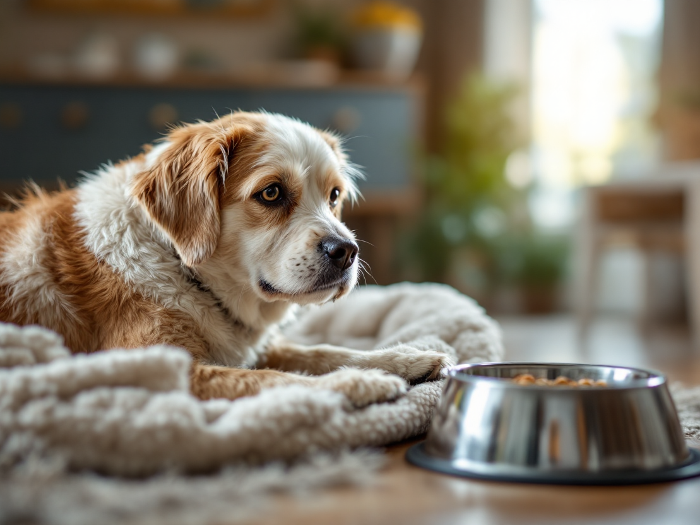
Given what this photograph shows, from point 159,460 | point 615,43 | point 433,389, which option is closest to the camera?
point 159,460

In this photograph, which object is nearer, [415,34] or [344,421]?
[344,421]

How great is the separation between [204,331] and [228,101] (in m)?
3.02

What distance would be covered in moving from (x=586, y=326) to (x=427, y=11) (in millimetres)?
2926

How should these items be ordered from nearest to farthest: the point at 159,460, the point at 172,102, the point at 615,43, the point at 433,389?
1. the point at 159,460
2. the point at 433,389
3. the point at 172,102
4. the point at 615,43

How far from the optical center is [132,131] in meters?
4.45

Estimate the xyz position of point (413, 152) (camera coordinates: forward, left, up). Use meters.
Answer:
(4.72, -0.39, 0.67)

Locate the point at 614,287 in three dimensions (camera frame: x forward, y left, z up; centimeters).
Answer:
(541, -184, -17)

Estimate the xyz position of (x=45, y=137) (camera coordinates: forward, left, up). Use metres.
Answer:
(4.40, 1.72, 0.71)

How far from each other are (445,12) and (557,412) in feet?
16.4

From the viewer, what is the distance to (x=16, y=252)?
171 centimetres

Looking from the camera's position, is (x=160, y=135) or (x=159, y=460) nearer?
(x=159, y=460)

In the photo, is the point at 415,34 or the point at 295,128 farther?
the point at 415,34

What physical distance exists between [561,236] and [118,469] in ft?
14.9

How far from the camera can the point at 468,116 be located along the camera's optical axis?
517 cm

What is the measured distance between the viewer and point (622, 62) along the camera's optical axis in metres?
5.25

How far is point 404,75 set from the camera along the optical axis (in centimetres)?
506

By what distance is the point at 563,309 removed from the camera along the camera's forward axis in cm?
548

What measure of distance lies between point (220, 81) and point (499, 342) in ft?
9.44

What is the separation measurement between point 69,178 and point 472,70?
2868 millimetres

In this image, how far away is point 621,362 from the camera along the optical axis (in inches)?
116

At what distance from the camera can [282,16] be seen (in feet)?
18.2

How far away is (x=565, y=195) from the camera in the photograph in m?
5.50
